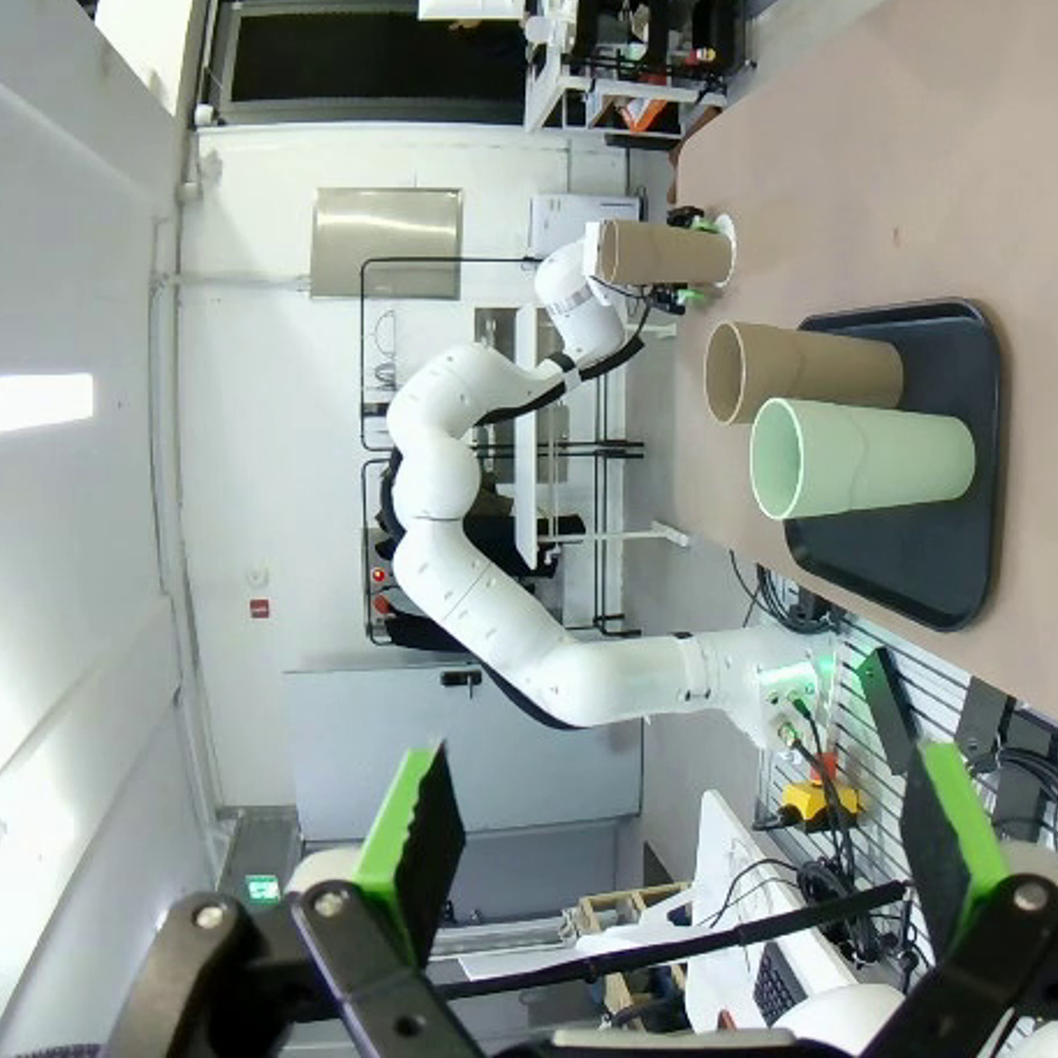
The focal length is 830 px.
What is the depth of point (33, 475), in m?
2.509
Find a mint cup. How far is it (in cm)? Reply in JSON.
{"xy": [823, 457], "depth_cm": 55.0}
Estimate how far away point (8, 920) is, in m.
1.863
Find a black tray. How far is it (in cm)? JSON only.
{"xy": [910, 559], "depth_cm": 69.4}
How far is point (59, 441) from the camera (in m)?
2.715
